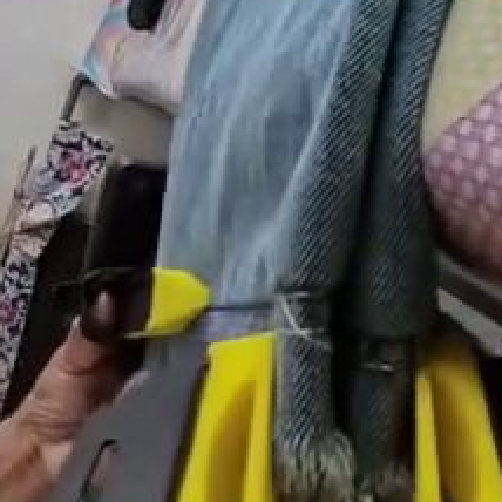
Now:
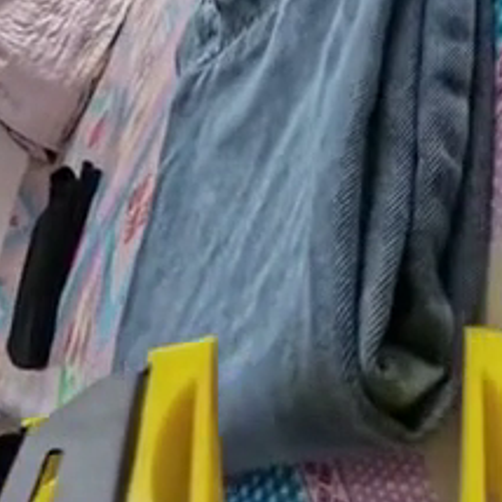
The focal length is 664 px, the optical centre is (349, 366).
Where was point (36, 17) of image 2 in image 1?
out of view
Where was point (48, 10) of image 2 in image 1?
out of view
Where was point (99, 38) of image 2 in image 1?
out of view
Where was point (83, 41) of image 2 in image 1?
out of view
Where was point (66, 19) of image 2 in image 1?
out of view
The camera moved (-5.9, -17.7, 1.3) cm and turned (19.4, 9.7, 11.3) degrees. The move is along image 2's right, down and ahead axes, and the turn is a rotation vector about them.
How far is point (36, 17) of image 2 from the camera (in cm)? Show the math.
Match in image 1: out of view, so can't triangulate
Depth ≈ 179.6 cm
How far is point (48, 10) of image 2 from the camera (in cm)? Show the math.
Match in image 1: out of view, so can't triangulate
Depth ≈ 180.1 cm
